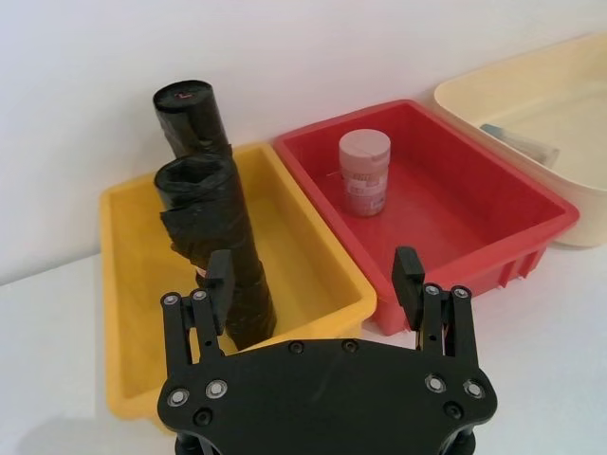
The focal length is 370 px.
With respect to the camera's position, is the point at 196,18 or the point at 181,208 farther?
the point at 196,18

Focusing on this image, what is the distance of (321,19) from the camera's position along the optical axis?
0.360 meters

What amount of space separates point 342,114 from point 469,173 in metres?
0.153

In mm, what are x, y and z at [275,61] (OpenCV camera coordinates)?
(-26, -161, 360)

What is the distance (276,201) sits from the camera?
1.381 ft

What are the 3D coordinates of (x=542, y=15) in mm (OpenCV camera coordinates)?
(314, -277, 483)

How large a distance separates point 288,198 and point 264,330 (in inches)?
5.22

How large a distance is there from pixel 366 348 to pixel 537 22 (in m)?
0.562

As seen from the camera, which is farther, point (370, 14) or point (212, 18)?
point (370, 14)

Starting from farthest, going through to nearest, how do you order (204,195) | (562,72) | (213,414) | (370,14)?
(562,72), (370,14), (204,195), (213,414)

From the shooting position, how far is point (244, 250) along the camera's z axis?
0.242 m

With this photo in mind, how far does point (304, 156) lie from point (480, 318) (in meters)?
0.246

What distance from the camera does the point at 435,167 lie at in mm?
440

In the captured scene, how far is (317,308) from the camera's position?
336 mm

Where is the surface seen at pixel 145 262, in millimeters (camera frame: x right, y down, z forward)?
(-161, 36, 381)

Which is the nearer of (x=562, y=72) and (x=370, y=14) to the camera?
(x=370, y=14)

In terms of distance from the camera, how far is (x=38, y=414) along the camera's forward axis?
0.279 m

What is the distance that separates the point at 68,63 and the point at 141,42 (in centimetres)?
5.7

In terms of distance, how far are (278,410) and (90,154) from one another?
31.5 centimetres

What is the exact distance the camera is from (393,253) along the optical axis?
0.376 m

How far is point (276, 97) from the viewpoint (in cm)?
38.1

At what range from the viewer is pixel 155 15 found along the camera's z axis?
0.295 metres

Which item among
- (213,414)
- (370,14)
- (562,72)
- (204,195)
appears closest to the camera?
(213,414)
